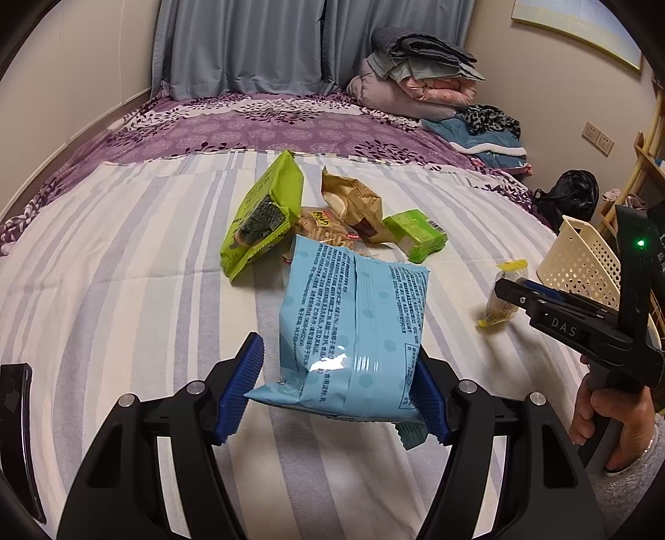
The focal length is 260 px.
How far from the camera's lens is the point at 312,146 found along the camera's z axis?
675 mm

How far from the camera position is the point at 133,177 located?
1.405 feet

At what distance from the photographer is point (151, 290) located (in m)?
0.198

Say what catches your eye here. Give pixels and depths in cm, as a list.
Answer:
- small green packet (415,235): 27.2 cm
- striped bed sheet (145,290): 19.6 cm
- crumpled brown wrapper (353,199): 24.5 cm
- light blue snack bag (353,307): 10.4 cm
- large green bag (262,216): 19.0 cm
- biscuit pack (323,228): 22.6 cm

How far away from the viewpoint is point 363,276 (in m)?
0.122

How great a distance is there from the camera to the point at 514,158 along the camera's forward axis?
95.1 centimetres

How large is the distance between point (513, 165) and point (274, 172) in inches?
50.90

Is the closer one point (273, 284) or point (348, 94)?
point (273, 284)

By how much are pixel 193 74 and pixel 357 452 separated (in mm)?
1564

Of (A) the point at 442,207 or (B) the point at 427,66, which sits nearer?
(A) the point at 442,207

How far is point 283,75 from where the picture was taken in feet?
3.511

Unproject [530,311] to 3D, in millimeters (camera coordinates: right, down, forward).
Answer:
(152, 30, 148)

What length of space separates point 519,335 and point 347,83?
62.56 inches

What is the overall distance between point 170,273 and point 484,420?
26.0 cm

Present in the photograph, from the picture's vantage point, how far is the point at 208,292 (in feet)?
0.684

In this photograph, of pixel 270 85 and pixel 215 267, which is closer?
pixel 215 267

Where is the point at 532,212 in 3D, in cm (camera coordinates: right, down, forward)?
(78.7, -23.4, 74.5)

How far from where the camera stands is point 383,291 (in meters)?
0.117
